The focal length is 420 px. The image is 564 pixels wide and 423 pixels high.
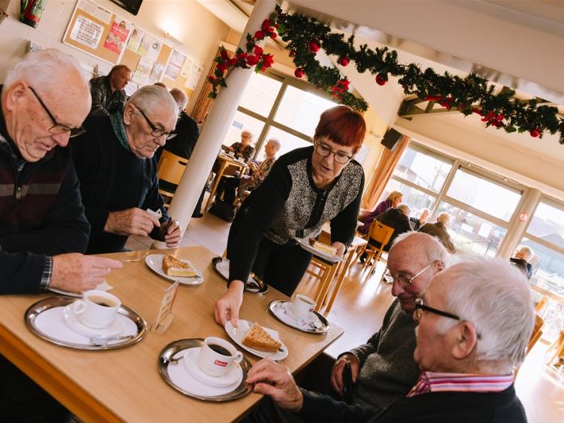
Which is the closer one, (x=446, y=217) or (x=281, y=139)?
(x=446, y=217)

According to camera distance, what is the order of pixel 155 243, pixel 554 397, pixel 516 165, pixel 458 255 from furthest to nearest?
pixel 516 165, pixel 554 397, pixel 155 243, pixel 458 255

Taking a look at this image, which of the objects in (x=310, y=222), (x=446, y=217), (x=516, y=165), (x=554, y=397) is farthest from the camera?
(x=516, y=165)

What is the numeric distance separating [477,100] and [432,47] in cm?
60

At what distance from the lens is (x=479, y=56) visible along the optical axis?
10.7 feet

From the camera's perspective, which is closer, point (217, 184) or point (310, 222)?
point (310, 222)

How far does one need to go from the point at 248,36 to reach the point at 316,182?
7.50 ft

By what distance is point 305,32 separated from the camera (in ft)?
11.7

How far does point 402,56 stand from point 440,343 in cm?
649

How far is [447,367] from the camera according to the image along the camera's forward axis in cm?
103

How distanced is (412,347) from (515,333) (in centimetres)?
57

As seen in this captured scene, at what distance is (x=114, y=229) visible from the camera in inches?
68.5

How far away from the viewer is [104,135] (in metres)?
1.77

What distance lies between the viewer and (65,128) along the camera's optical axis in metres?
1.24

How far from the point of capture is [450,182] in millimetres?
10461

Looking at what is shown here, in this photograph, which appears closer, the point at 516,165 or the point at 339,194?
the point at 339,194

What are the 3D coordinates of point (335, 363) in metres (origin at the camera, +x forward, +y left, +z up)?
(1.69, -0.22, -0.62)

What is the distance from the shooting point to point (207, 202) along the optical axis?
21.6 feet

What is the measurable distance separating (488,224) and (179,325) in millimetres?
10584

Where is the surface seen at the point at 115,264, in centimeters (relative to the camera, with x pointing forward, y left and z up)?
(115, 46, -15)

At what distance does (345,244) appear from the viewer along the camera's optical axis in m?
2.29

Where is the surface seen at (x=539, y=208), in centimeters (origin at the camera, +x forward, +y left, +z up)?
(993, -608, 8)

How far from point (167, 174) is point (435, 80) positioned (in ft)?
8.79
